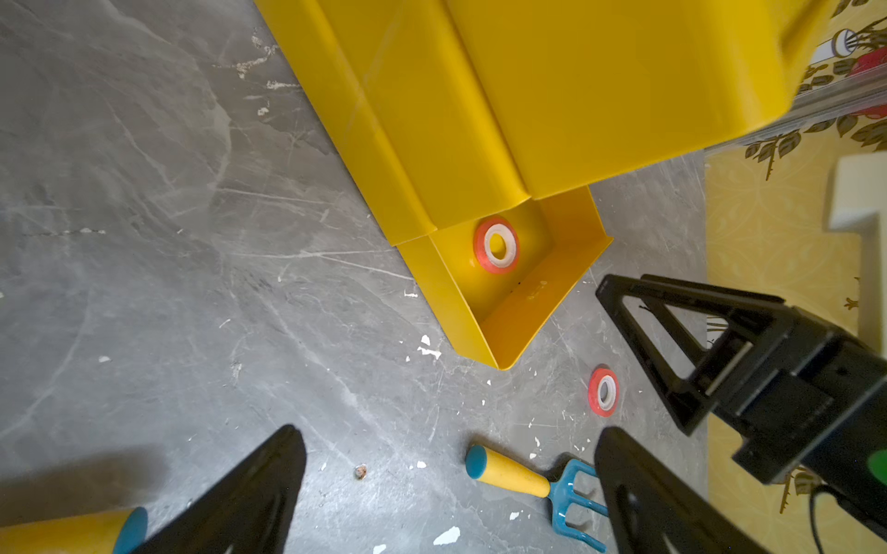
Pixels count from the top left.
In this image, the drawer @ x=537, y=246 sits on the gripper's right.
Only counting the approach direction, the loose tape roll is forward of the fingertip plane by 21.6 centimeters.
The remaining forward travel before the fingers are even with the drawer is 26.2 centimeters.
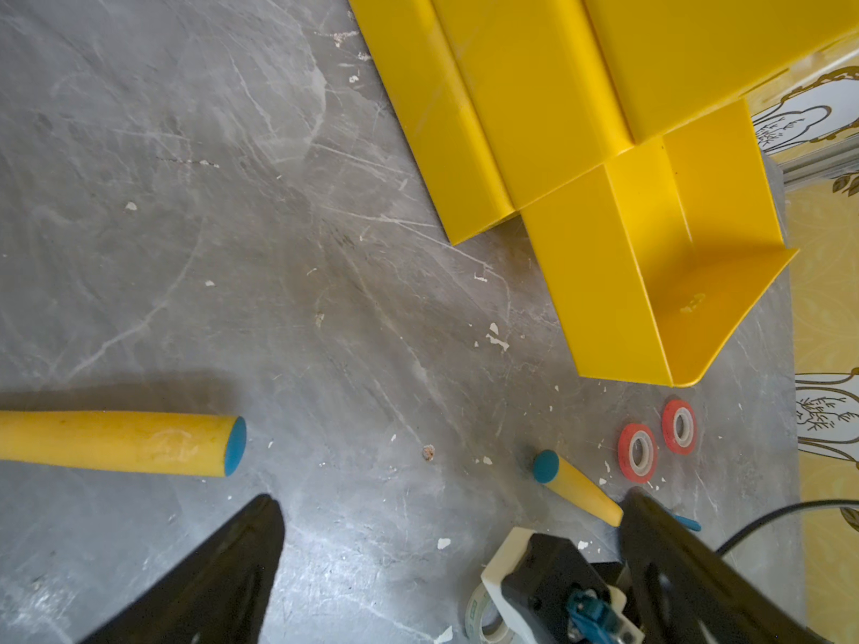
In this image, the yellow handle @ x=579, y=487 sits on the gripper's right.
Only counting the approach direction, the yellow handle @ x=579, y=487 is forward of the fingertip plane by 13.7 centimeters.
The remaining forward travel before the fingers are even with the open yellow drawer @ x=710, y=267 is 21.4 centimeters.
